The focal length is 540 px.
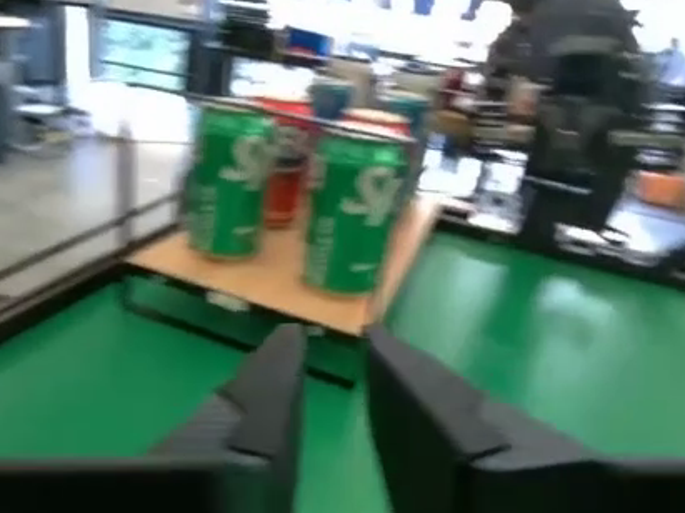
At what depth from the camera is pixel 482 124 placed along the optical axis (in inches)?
22.81

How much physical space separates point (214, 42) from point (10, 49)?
60.00 inches

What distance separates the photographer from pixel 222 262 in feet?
1.402

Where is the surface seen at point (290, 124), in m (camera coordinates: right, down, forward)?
(-0.048, -0.118, 0.481)

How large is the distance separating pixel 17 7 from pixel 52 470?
4.308m

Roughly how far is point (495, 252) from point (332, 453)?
0.420 m

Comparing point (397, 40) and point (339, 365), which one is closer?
point (339, 365)

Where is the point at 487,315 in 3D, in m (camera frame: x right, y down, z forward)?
(0.133, 0.056, 0.524)

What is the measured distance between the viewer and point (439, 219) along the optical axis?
73.0 cm

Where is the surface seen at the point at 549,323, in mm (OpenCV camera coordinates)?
(190, 63, 525)

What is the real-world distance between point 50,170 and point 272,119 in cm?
314.1

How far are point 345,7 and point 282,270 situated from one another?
385.9 centimetres

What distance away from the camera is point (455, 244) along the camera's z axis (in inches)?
27.02

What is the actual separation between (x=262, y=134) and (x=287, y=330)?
32.0cm

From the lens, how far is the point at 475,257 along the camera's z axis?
0.655m

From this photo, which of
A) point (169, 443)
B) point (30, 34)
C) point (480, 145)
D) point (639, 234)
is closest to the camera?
point (169, 443)

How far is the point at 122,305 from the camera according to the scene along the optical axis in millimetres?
421

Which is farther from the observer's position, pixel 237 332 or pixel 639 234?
pixel 639 234

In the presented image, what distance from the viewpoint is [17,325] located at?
0.362m

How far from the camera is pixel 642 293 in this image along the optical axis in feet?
2.061

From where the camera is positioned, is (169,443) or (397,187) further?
(397,187)

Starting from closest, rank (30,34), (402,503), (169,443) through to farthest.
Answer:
(169,443)
(402,503)
(30,34)

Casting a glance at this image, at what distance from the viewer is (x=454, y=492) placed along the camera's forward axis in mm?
65
